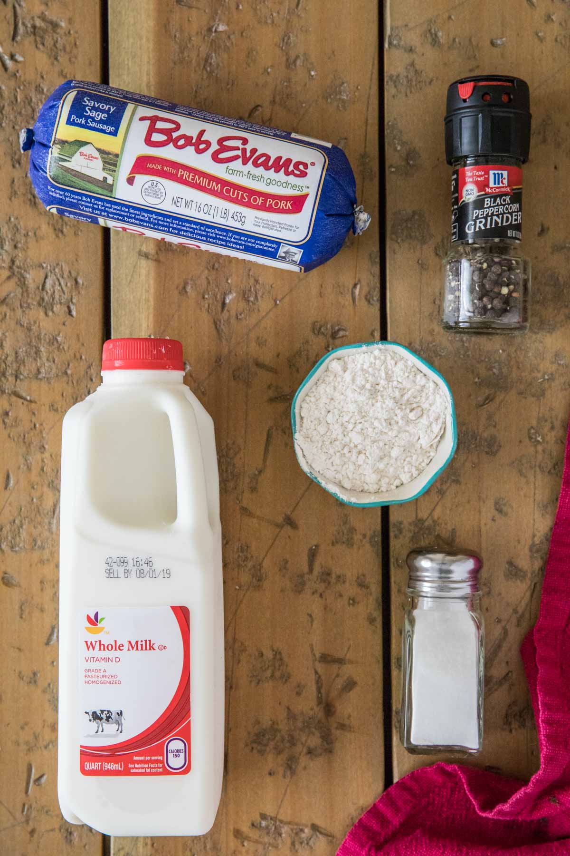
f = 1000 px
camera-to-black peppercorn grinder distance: 50.8cm
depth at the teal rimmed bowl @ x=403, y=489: 51.7cm
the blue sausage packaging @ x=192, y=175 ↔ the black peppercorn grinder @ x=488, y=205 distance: 14.9cm
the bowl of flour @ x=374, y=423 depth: 51.2cm
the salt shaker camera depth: 51.1cm
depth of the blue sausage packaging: 49.3cm
